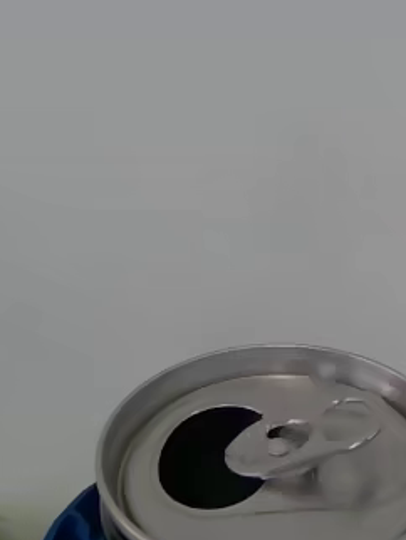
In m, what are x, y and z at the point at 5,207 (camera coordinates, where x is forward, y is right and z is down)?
(0.312, -0.089, -0.029)

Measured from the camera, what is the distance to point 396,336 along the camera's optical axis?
0.319 metres

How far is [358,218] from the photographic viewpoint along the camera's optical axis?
0.292 m

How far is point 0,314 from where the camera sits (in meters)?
0.341

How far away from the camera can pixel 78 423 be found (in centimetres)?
36.9

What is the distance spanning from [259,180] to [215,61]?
0.178ft

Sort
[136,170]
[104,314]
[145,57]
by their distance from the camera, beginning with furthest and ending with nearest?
[104,314] → [136,170] → [145,57]

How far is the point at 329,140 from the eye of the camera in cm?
27.7

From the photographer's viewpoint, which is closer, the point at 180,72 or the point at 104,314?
the point at 180,72

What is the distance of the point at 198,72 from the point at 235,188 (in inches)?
2.07

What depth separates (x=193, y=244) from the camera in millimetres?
309

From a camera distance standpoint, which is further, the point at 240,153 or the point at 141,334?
the point at 141,334

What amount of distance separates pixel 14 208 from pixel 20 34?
7.9cm

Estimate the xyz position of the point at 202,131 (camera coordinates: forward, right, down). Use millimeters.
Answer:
(283, 0, -59)

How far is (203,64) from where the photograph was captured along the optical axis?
270 mm

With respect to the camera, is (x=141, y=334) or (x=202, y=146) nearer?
(x=202, y=146)

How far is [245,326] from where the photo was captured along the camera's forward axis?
1.071ft

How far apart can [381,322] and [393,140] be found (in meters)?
0.092

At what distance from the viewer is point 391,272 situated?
30.3cm

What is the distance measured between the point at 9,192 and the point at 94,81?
6.7 cm

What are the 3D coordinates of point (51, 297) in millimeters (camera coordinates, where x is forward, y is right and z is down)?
(333, -73, 13)

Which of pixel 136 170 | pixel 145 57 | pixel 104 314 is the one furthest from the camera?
pixel 104 314

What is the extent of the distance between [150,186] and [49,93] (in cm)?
5.7
